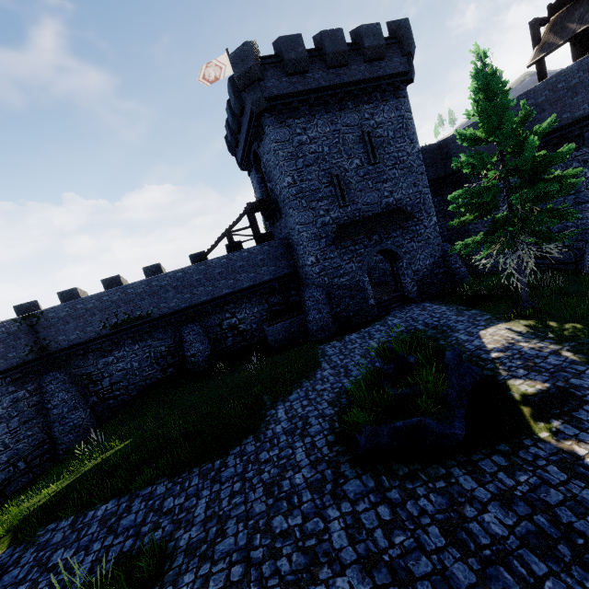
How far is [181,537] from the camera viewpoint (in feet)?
21.6

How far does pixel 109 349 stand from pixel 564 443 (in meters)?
21.9

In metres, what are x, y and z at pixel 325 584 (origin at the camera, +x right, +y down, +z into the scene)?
(0.47, 4.39, 4.46)

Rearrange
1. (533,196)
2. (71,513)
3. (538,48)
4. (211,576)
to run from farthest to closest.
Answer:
(538,48) → (533,196) → (71,513) → (211,576)

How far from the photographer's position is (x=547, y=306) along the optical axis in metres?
13.0

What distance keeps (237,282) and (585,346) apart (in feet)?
56.9

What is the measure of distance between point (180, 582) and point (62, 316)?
1793 cm

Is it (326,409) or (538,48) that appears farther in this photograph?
(538,48)

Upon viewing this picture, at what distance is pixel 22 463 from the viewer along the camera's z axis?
16516mm

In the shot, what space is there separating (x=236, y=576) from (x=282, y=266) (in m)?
17.5

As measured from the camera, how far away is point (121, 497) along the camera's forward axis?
887 centimetres

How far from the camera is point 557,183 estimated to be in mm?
10859

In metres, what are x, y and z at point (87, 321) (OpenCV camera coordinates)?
(-12.79, 1.68, 18.23)

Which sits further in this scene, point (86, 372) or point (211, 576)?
point (86, 372)

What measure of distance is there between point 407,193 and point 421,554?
63.5 ft

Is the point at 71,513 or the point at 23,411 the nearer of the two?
the point at 71,513

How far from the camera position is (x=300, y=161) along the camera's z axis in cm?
1775

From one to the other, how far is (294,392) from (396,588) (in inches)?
309

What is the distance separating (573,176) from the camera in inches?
439

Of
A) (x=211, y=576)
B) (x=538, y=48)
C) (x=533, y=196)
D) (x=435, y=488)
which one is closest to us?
(x=211, y=576)

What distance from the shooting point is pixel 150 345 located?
19703 mm

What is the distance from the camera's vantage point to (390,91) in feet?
62.0

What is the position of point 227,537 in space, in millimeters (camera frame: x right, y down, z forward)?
(-1337, 4879, 5902)
